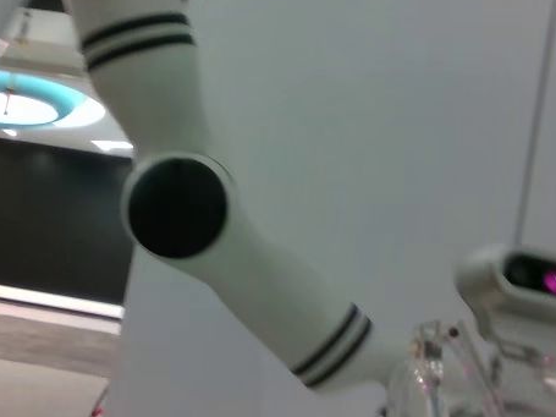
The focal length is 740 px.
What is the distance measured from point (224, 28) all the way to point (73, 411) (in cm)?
369.8

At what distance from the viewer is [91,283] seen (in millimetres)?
5732

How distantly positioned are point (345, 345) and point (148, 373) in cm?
37.7

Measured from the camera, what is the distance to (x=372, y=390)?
71.9 centimetres

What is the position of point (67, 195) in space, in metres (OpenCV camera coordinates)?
(-1.644, -0.105, 5.753)

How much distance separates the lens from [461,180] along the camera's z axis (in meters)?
0.72

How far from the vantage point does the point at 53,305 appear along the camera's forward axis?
5.78 metres

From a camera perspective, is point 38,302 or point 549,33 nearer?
point 549,33

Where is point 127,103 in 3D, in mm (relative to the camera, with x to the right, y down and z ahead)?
(-86, -60, 420)

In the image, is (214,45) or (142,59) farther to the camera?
(214,45)

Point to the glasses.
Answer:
(442, 387)

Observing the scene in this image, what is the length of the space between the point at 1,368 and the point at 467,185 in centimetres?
447.2

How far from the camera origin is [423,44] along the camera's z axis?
29.17 inches

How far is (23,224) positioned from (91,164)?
729 millimetres

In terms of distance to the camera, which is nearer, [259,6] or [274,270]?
[274,270]

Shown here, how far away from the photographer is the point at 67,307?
5.76 m

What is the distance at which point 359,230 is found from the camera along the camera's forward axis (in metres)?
0.73

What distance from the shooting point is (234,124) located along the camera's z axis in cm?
75.6
